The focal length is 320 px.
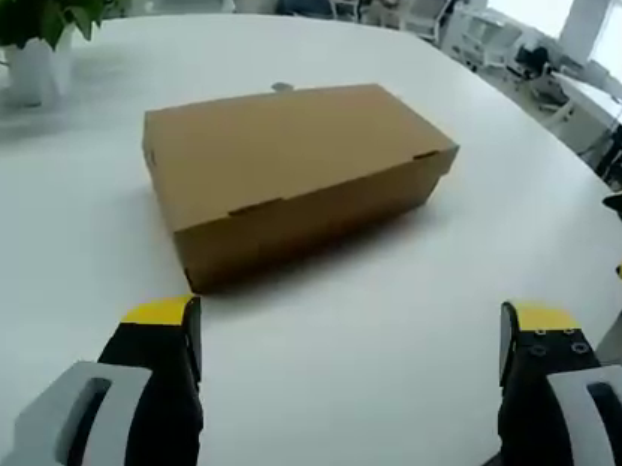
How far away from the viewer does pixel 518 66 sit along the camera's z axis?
3478 millimetres

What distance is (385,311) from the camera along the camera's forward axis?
0.278 metres

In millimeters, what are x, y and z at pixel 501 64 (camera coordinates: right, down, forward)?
(2220, -1886, 2829)

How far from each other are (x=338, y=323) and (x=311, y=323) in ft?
0.075

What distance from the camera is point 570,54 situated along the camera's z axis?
121.75 inches

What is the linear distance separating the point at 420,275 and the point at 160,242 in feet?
0.844

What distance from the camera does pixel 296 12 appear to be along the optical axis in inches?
97.71

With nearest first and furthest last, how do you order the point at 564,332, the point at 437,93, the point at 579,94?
the point at 564,332 → the point at 437,93 → the point at 579,94

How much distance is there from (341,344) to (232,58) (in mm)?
586

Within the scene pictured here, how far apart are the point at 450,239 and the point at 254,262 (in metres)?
0.223

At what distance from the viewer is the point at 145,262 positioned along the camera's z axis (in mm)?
266

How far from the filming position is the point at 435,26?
263.0cm

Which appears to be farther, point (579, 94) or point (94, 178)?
point (579, 94)

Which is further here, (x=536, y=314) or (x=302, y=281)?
(x=302, y=281)

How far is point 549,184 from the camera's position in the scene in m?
0.469

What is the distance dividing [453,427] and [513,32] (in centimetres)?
392.9

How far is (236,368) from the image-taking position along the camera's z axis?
22.6 cm

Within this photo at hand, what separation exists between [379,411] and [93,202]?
34.1 cm

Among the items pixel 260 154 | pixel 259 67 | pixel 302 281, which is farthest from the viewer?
pixel 259 67

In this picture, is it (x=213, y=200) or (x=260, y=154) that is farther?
(x=260, y=154)

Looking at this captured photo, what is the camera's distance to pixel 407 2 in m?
2.388

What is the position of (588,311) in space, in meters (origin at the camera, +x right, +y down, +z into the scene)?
(0.348, 0.126, 0.287)

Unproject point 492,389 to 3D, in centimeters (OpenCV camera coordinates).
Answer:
(15.6, 15.2, 23.0)
